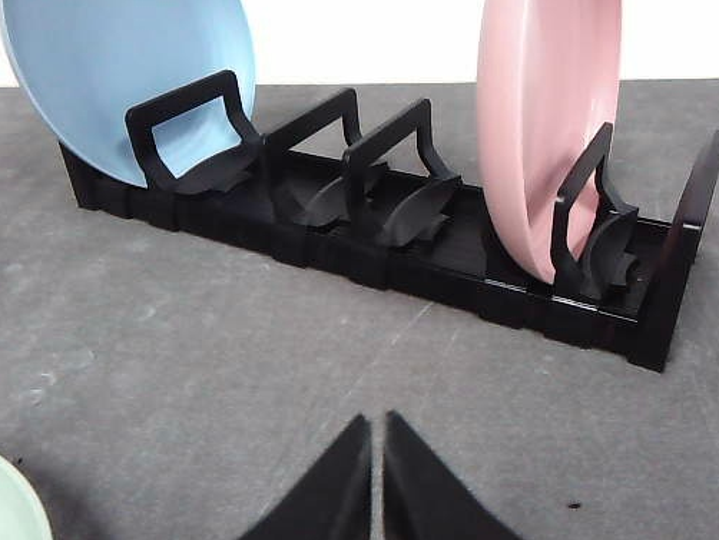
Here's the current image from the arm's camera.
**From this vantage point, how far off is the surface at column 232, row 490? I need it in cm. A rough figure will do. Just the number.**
26

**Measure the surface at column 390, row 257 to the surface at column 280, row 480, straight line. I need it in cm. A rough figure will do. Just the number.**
15

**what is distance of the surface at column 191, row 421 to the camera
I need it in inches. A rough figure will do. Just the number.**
11

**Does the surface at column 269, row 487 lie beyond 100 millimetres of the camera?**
yes

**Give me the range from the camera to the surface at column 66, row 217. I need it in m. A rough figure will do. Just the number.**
0.47

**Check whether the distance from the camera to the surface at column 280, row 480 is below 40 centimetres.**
yes

